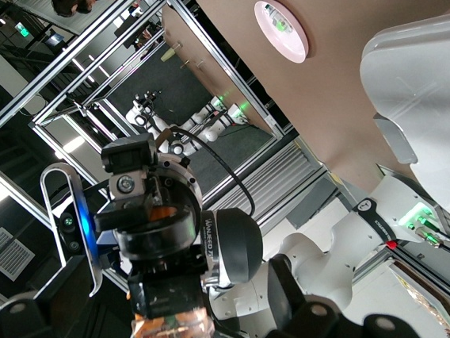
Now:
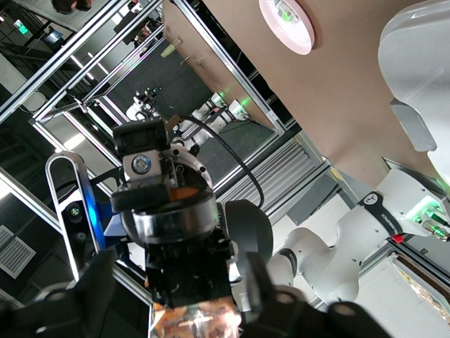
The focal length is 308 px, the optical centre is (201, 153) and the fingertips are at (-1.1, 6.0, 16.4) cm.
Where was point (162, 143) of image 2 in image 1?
[147, 162]
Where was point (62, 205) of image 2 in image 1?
[56, 215]
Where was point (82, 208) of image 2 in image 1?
[75, 218]
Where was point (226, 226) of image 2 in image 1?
[216, 235]
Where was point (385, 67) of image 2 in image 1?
[367, 84]
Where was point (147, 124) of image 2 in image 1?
[133, 146]
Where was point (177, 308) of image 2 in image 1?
[155, 319]
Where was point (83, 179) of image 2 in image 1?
[76, 190]
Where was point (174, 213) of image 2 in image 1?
[153, 233]
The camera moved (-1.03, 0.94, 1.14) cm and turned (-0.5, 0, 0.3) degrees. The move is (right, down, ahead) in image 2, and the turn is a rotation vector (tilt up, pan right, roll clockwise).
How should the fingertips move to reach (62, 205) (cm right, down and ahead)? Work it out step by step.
Same point in image 1: (56, 215)
Lens distortion: small
Without the rotation = (56, 215) rotated by (0.5, 0, -0.3) degrees = (57, 213)
Shift in y = 213 − 205 = 8 px, too small to triangulate
Depth ≈ 30.9 cm
Right of the camera = (x − centre x) × depth / focal length = (62 − 201) × 30.9 / 308 = -13.9 cm
Down from the camera = (y − centre y) × depth / focal length = (205 − 153) × 30.9 / 308 = 5.2 cm
From the fingertips = (right, down, depth) − fingertips = (-13.9, 5.2, 30.9) − (-1.1, 6.0, 16.4) = (-12.8, -0.8, 14.5) cm
Between the fingers? no
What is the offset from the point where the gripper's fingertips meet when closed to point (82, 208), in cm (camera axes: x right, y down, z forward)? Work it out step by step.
Same point in image 1: (75, 218)
Lens distortion: small
Without the rotation = (75, 218) rotated by (0.5, 0, -0.3) degrees = (76, 216)
Shift in y = 216 − 208 = 8 px, too small to triangulate
Depth ≈ 30.8 cm
Right of the camera = (x − centre x) × depth / focal length = (82 − 201) × 30.8 / 308 = -11.9 cm
Down from the camera = (y − centre y) × depth / focal length = (208 − 153) × 30.8 / 308 = 5.5 cm
From the fingertips = (right, down, depth) − fingertips = (-11.9, 5.5, 30.8) − (-1.1, 6.0, 16.4) = (-10.8, -0.5, 14.4) cm
Between the fingers? no
